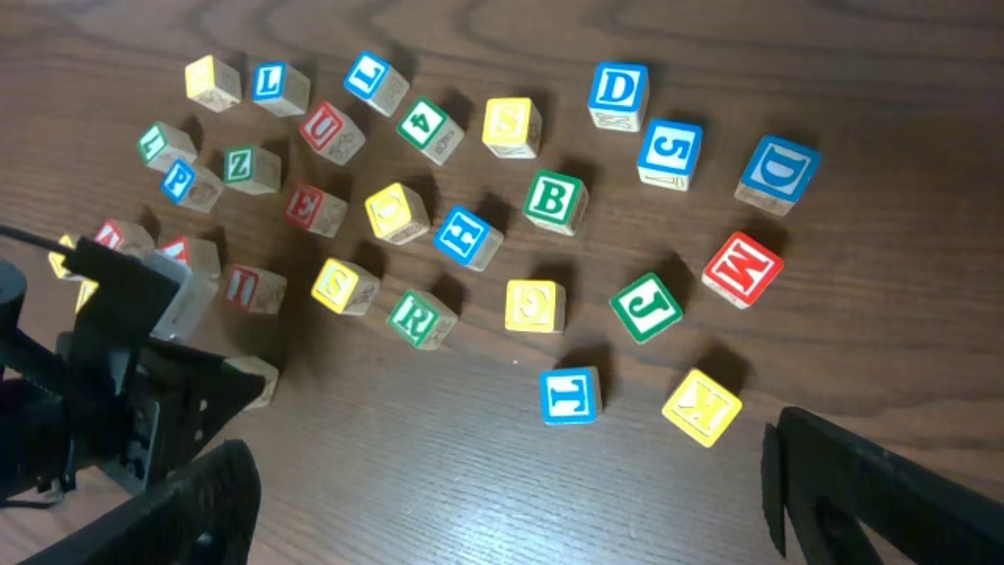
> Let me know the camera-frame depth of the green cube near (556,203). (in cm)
30.8cm
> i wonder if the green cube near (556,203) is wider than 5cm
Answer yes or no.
no
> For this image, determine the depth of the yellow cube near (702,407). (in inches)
10.5in
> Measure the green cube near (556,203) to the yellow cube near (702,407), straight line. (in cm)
14.0cm
